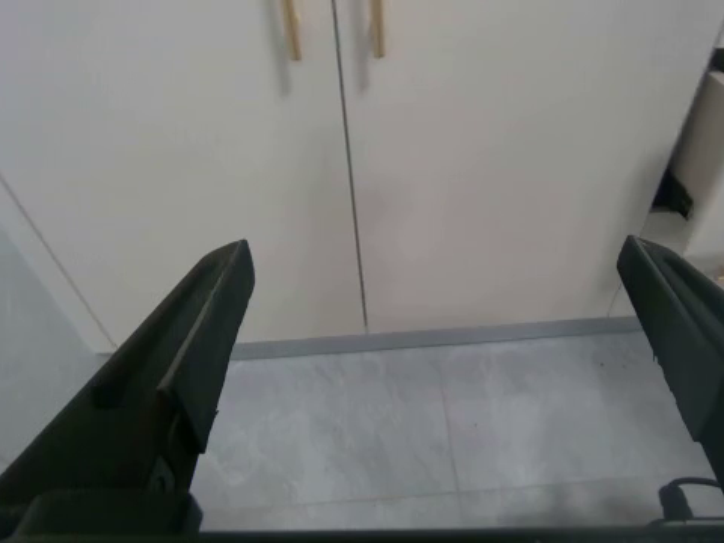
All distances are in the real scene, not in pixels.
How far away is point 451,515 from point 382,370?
0.28 m

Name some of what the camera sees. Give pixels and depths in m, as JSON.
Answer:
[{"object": "cupboard doors", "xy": [359, 151], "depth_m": 0.600}]

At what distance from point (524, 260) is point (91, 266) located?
0.62 m

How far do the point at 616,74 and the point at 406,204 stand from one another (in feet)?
0.96

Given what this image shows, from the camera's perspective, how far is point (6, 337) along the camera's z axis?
2.167 feet

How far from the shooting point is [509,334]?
36.72 inches

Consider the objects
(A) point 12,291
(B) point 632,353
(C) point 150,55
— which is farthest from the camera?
(B) point 632,353

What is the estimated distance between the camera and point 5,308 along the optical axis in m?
0.66

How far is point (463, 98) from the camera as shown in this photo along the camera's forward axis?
0.55m

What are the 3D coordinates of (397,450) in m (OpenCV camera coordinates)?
(0.061, 0.298, 0.815)

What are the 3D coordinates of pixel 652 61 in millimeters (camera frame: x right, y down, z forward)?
(327, -237, 523)

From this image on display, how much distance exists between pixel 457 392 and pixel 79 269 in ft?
2.06

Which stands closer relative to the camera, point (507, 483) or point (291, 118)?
point (291, 118)

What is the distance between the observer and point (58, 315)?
0.76 metres

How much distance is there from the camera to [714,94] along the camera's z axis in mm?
541

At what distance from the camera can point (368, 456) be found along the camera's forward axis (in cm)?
81.2

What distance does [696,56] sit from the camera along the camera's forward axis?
0.52 meters

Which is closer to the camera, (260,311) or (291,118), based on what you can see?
(291,118)
